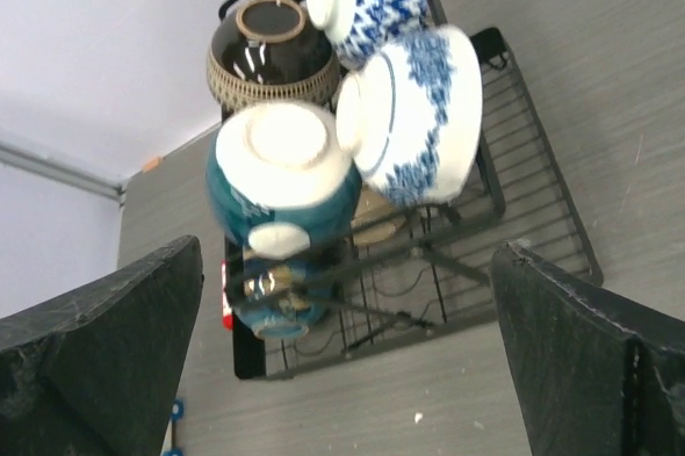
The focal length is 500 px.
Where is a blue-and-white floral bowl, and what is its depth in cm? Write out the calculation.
Pixel: (410, 103)
Opposite edges: (409, 34), (409, 204)
Span in the image = 204 − 34 = 170 px
True span ≈ 9.6 cm
Depth = focal length × true span / span in the image = 500 × 9.6 / 170 = 28.2 cm
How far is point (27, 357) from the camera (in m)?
0.070
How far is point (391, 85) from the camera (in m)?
0.271
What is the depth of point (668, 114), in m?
0.454
